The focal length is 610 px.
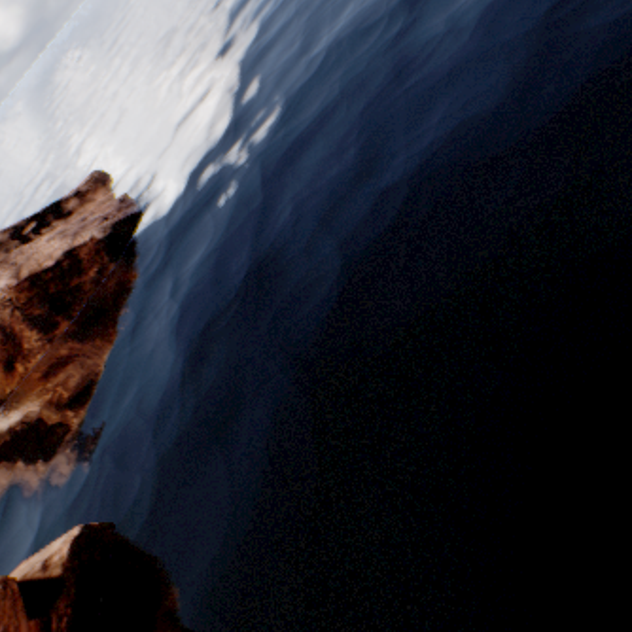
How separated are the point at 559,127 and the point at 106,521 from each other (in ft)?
76.6

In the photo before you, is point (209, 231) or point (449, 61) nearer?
point (449, 61)

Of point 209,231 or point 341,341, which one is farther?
point 209,231

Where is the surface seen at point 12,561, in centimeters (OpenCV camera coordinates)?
(-1442, 1202, 3115)

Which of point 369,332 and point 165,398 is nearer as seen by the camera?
point 369,332

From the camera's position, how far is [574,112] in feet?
63.4

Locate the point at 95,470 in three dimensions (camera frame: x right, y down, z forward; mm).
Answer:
(-10129, 7403, 30062)

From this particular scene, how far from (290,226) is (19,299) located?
1009 inches

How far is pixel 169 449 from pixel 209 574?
24.6 feet

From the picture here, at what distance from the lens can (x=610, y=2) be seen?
21.3 m

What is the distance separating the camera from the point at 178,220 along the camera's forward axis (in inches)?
1673

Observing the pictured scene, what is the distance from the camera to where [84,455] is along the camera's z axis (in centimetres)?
3207

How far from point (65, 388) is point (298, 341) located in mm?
21981

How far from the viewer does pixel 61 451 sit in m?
34.5

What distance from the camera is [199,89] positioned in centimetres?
5960

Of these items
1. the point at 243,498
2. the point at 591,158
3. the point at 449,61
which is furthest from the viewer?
the point at 449,61

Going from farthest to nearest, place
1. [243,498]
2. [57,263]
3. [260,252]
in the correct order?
[57,263]
[260,252]
[243,498]

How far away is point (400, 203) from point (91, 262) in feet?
98.1

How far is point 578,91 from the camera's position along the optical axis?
19775mm

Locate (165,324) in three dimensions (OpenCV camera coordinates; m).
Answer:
(-7.69, 0.63, 34.08)

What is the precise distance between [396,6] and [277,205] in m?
14.1

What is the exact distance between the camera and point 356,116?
31629mm

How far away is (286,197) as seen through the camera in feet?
106
